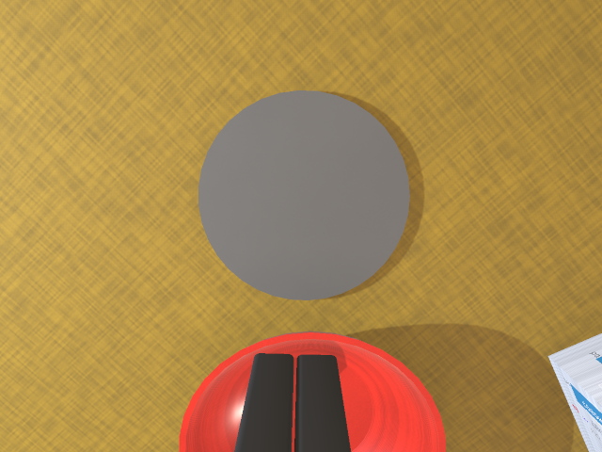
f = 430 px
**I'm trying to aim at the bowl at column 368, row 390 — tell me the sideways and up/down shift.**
3.7 cm right, 7.5 cm down.

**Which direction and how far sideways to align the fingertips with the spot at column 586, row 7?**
12.8 cm right.

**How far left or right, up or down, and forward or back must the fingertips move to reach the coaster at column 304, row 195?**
0.3 cm right, 2.9 cm up, 11.3 cm forward.

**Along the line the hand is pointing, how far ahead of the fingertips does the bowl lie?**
11.2 cm.

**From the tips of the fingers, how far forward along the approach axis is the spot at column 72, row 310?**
11.9 cm.

